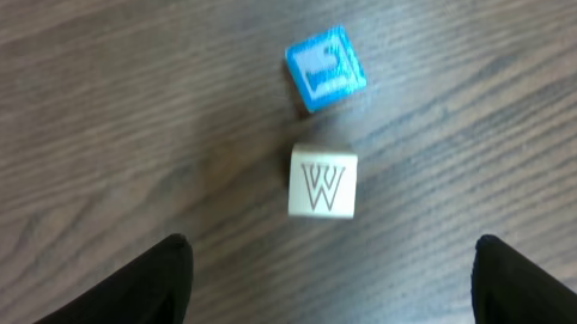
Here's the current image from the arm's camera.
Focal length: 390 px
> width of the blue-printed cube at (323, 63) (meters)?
around 0.029 meters
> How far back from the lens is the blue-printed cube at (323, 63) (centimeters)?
around 17.3 centimeters
